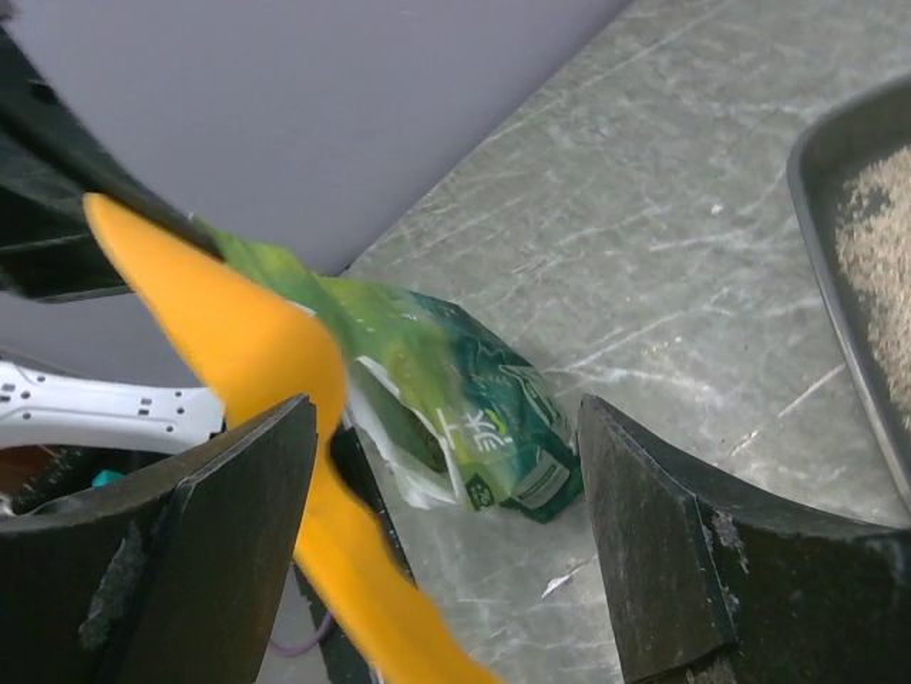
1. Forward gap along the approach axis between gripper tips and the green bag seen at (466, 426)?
11.2 cm
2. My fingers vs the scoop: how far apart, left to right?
left: 5.6 cm
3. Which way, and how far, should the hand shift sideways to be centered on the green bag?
right: 0.4 cm
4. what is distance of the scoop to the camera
16.0 cm
